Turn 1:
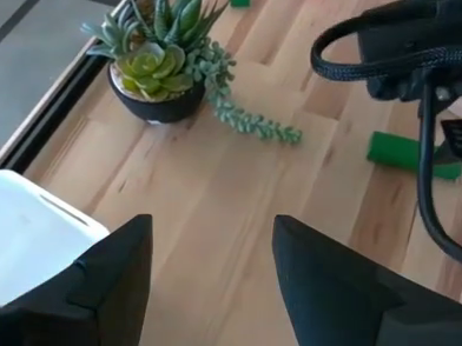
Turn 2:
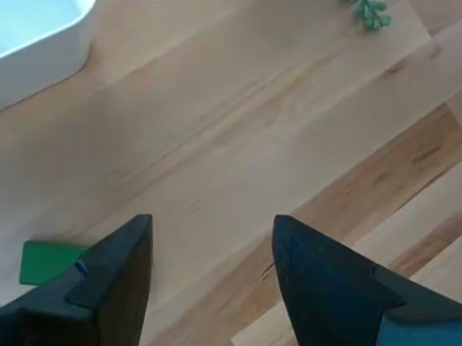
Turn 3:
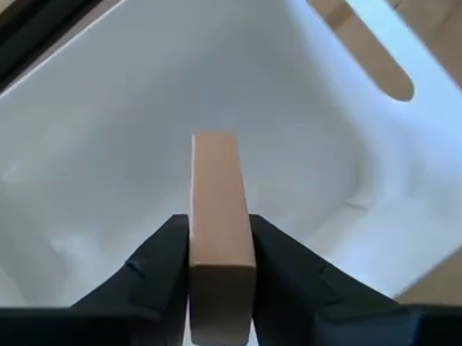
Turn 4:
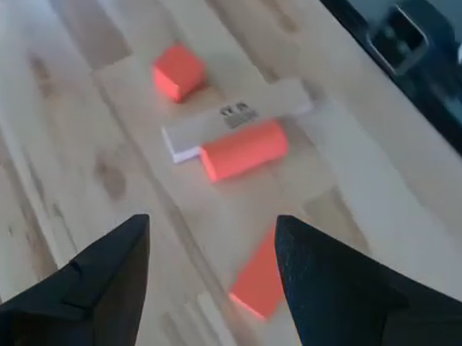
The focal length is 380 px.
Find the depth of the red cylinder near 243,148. 0.284 metres
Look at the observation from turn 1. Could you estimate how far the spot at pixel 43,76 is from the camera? 1.693 metres
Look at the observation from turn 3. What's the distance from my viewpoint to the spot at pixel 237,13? 0.191 metres
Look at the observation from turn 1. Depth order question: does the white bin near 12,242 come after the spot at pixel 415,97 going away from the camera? Yes
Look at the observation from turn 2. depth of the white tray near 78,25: 0.156 metres
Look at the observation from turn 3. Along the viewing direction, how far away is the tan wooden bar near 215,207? 0.096 metres
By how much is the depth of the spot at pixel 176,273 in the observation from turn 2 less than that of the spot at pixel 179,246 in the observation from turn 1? 0.100 metres
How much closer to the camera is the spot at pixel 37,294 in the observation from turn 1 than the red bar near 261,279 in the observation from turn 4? 0.204 metres
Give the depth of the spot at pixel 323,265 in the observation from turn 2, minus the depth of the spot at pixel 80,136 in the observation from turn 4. -0.221 metres
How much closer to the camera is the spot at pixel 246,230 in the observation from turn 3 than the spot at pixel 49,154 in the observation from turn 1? 0.298 metres
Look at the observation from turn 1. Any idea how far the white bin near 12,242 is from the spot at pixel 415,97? 0.342 metres
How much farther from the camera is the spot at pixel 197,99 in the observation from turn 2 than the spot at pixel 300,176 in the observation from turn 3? 0.049 metres
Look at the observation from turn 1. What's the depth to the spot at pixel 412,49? 0.213 metres
